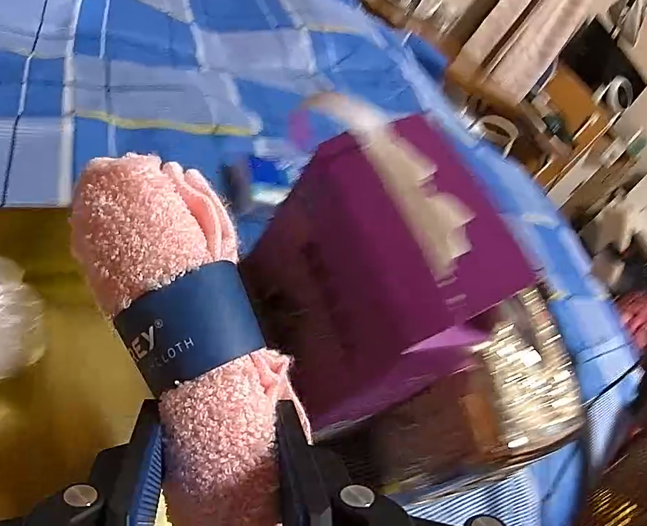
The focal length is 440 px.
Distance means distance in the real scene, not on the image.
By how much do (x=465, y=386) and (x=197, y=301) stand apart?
0.140 m

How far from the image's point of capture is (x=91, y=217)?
10.6 centimetres

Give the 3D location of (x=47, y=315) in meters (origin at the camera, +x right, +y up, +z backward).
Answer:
(-0.144, -0.027, -0.198)

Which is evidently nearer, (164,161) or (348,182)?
(348,182)

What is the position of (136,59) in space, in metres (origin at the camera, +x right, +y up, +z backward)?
(-0.197, 0.235, -0.426)

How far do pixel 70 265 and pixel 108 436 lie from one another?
0.098 meters

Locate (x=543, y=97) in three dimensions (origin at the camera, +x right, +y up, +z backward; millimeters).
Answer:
(1082, 772, -1799)

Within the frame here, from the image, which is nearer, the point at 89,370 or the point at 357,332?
the point at 357,332

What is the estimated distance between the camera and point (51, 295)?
0.205m

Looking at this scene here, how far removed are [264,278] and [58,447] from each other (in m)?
0.132

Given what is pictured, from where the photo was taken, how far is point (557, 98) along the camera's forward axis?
203.6 centimetres

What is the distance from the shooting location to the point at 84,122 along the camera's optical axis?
0.968 feet

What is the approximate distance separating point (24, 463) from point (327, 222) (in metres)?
0.175

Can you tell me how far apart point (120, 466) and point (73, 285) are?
17.3 cm

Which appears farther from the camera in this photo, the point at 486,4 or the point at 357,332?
the point at 486,4

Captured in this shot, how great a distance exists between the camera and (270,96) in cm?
47.3

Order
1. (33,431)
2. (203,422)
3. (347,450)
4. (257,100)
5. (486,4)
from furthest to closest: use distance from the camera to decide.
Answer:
(486,4) → (257,100) → (347,450) → (33,431) → (203,422)

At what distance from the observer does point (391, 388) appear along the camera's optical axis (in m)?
0.172

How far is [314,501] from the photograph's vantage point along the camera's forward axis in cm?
7.3

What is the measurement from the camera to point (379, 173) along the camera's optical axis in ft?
0.569

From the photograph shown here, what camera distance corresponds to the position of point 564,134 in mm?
1737

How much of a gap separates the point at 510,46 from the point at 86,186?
1.851 meters

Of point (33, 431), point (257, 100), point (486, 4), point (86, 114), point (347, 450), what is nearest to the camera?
point (33, 431)
